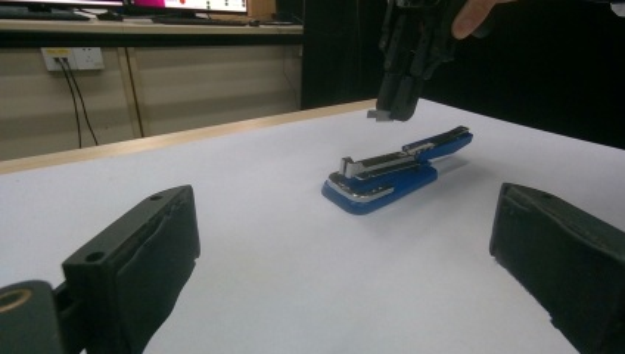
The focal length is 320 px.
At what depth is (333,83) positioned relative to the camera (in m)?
1.249

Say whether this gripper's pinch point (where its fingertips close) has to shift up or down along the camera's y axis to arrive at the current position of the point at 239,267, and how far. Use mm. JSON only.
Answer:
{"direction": "down", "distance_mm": 56}

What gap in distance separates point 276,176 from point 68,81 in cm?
111.7

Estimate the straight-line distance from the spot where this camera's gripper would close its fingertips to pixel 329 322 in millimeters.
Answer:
108

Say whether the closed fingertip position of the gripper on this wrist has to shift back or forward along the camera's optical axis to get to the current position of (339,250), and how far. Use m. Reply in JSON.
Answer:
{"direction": "forward", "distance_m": 0.132}

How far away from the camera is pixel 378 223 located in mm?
278

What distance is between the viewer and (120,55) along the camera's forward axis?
1124 millimetres

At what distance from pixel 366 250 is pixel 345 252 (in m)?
0.017

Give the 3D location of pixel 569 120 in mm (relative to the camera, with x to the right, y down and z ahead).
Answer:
(587, -131, 725)

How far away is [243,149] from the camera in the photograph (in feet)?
1.320

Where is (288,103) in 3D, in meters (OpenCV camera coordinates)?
(-0.126, -0.376, 1.641)

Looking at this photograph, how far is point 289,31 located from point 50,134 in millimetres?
958

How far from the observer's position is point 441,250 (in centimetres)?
25.2

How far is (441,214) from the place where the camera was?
29.6 centimetres

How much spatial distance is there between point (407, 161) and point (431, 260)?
0.414ft

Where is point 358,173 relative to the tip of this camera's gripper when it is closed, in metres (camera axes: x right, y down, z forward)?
(0.033, -0.011, 0.184)

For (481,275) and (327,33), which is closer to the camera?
(481,275)

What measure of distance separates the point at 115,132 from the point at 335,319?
1315 millimetres

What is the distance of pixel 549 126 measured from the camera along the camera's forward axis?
0.754 meters

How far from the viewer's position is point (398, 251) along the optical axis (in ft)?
0.809

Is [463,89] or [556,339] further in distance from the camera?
[463,89]

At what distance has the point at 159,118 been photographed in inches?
51.10

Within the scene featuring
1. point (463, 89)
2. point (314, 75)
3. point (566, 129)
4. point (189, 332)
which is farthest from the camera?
point (314, 75)

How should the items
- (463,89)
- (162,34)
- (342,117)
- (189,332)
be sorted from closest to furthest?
(189,332) → (342,117) → (463,89) → (162,34)

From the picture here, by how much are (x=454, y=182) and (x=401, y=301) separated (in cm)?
19.8

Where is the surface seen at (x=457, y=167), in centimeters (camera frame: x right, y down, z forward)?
(17.8, -1.2, 39.2)

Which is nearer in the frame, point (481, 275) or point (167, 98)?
point (481, 275)
